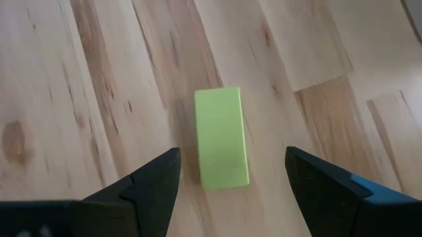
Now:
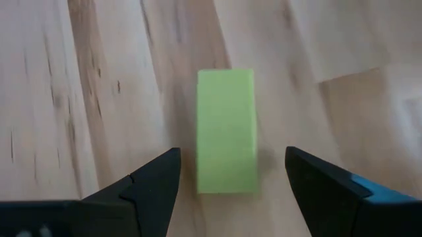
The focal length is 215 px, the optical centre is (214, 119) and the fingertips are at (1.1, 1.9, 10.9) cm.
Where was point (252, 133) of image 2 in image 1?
[242, 136]
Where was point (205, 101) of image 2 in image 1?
[202, 116]
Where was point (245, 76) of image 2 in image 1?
[234, 93]
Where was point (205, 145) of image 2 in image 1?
[205, 149]
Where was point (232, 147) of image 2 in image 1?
[227, 149]
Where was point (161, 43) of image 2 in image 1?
[163, 67]
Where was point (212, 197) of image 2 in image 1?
[214, 191]
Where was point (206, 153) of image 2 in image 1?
[206, 154]
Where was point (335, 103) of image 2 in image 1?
[309, 107]
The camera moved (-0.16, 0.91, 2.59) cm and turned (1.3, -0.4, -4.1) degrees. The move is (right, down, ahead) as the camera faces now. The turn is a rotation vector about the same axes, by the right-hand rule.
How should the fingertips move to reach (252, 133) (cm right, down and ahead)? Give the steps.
Same point in image 1: (242, 136)
Lens distortion: small
Without the rotation = (242, 136) rotated by (-1.3, 0.4, 4.1) degrees = (242, 143)
Parallax in x = 242 - 252 = -10 px
Pixels from centre = 242 - 214 = 28 px
Depth = (focal length * move right - pixels from centre * move ahead) / parallax = (215 * (-0.16) - 28 * 2.59) / (-10) = (-34.4 - 72.52) / (-10) = -106.92 / (-10) = 10.7 cm
Right of the camera = (x - centre x) * depth / focal length = (252 - 214) * 10.7 / 215 = 1.9 cm
Down from the camera = (y - centre y) * depth / focal length = (133 - 119) * 10.7 / 215 = 0.7 cm
Offset = (right, down, depth) - fingertips = (1.9, 0.7, 10.7) - (1.1, 1.9, 10.9) = (0.8, -1.2, -0.2) cm
Between the fingers? maybe
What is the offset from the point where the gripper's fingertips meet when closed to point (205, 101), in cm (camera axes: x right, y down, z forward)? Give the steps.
Same point in image 1: (202, 116)
Lens distortion: small
Without the rotation = (202, 116) rotated by (-1.3, 0.4, 4.1) degrees = (204, 120)
Parallax in y = 120 - 101 = 19 px
Pixels from centre = 120 - 119 = 1 px
Depth = (focal length * move down - pixels from centre * move ahead) / parallax = (215 * 0.91 - 1 * 2.59) / 19 = (195.65 - 2.59) / 19 = 193.06 / 19 = 10.2 cm
Right of the camera = (x - centre x) * depth / focal length = (205 - 214) * 10.2 / 215 = -0.4 cm
Down from the camera = (y - centre y) * depth / focal length = (101 - 119) * 10.2 / 215 = -0.9 cm
Offset = (right, down, depth) - fingertips = (-0.4, -0.9, 10.2) - (1.1, 1.9, 10.9) = (-1.5, -2.8, -0.7) cm
Between the fingers? no
